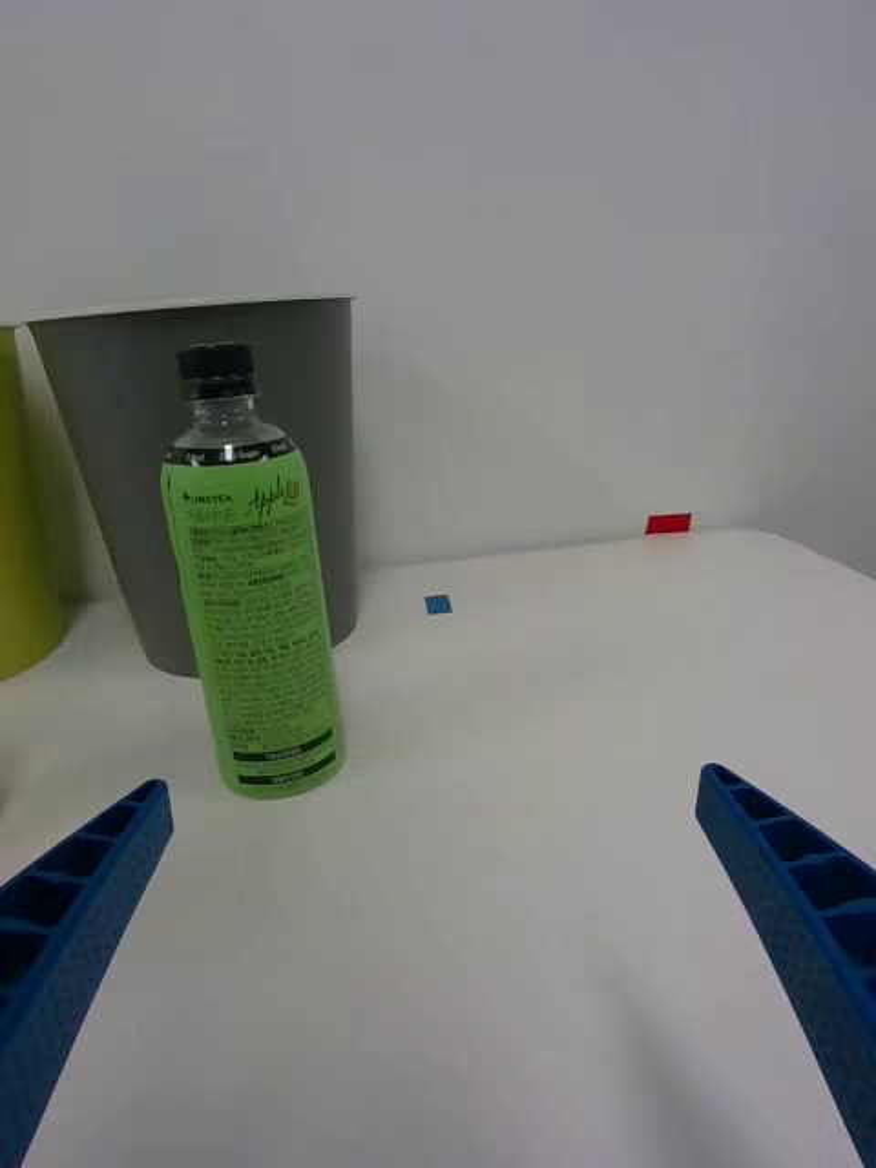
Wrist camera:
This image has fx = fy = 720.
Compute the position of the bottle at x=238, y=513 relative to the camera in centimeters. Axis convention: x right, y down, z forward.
(-8.0, -2.9, 29.2)
